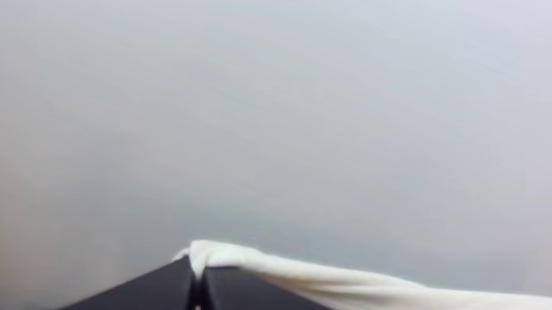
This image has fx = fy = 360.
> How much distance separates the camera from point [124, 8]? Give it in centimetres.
43.4 centimetres.
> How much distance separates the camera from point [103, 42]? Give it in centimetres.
44.7 centimetres.
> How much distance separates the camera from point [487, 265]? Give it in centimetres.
59.1 centimetres.
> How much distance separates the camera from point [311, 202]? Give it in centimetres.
53.5 centimetres.
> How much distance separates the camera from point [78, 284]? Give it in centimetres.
56.4 centimetres.
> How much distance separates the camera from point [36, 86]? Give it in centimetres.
45.7 centimetres.
